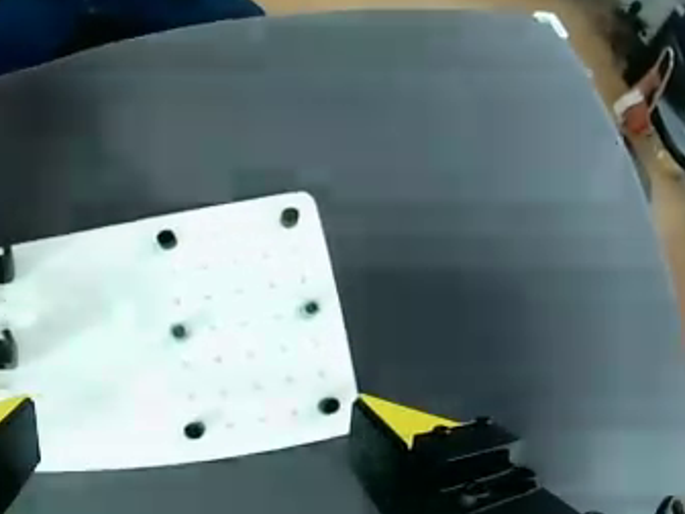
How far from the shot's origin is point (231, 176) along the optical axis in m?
0.29

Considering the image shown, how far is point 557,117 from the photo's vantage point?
38.4 centimetres

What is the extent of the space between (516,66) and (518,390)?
307 millimetres

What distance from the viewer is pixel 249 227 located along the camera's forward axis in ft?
0.90

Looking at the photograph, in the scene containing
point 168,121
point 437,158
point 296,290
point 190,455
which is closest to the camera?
point 190,455

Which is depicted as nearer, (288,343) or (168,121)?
(288,343)

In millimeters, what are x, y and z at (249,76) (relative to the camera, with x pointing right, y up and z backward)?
(-68, 146, -321)

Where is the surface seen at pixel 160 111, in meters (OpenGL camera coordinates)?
(-0.134, 0.114, -0.296)

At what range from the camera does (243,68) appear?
32.3 centimetres

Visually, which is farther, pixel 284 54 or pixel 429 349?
pixel 284 54

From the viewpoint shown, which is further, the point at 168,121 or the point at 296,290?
the point at 168,121

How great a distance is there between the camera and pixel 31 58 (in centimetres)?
55.7

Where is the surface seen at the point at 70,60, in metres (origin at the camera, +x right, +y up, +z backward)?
(-0.228, 0.180, -0.297)

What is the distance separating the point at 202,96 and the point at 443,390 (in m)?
0.28

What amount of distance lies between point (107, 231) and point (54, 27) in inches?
24.88

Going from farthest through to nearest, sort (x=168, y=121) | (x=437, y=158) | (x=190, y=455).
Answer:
(x=437, y=158), (x=168, y=121), (x=190, y=455)

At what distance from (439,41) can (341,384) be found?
32.2 centimetres

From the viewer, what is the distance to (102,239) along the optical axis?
251 millimetres

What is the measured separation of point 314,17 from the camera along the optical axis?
358 millimetres

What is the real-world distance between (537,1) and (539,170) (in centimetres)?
197.0

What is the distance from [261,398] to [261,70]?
0.25m

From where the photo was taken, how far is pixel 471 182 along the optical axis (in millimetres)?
332

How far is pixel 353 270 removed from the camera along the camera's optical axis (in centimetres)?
28.8
